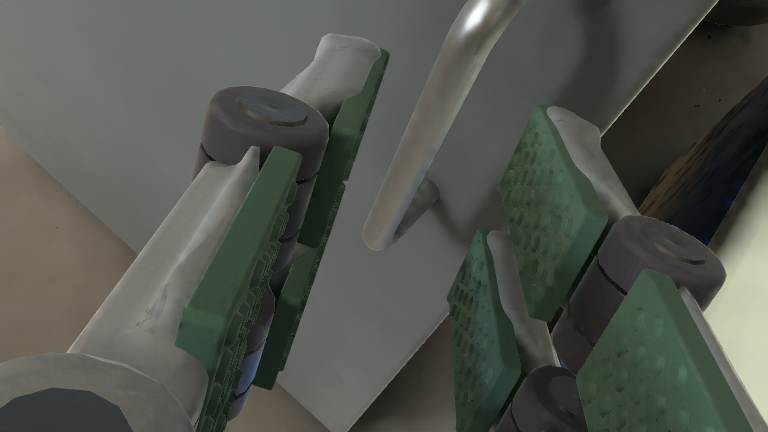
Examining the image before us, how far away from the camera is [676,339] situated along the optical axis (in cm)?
7.3

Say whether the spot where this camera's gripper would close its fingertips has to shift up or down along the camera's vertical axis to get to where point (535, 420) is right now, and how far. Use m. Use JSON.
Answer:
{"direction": "down", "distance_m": 0.029}

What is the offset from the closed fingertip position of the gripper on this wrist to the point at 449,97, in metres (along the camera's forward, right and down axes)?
(0.025, 0.008, -0.029)

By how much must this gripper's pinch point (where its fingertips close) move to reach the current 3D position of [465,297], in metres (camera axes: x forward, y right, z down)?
(0.012, 0.010, 0.015)

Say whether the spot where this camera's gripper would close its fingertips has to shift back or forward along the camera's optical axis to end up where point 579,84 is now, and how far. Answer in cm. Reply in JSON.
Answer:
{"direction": "forward", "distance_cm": 4.7}

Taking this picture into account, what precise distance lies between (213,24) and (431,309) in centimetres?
15.1

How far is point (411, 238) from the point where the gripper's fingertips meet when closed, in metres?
0.147

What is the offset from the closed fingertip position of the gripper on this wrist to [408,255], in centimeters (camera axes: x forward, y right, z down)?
(15.6, 0.4, 1.5)

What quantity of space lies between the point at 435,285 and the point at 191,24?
0.488 feet

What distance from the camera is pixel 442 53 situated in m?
0.147

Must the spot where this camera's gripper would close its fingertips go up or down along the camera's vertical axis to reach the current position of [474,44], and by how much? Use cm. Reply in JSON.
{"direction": "up", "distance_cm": 3.7}

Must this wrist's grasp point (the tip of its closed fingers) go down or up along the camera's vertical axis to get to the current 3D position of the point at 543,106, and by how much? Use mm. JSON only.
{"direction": "up", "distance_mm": 23}

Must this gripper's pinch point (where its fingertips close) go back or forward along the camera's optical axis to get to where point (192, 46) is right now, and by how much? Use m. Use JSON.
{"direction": "forward", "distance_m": 0.161}

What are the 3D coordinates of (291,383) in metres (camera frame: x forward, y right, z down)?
(0.511, -0.070, 0.127)

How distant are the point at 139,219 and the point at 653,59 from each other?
416mm

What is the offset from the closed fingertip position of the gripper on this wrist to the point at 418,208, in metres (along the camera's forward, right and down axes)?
(0.108, 0.005, -0.004)

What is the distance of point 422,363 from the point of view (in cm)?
61.6

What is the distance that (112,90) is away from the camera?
1.233ft

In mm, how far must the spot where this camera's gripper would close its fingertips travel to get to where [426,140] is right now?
45

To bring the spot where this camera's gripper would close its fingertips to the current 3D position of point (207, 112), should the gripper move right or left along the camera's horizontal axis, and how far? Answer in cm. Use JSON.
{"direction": "left", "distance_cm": 2.9}
